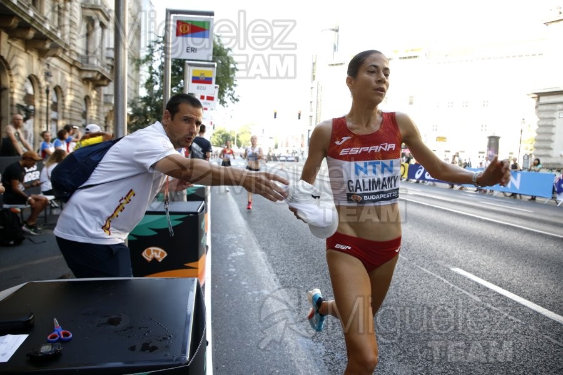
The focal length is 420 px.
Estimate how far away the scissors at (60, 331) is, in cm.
153.8
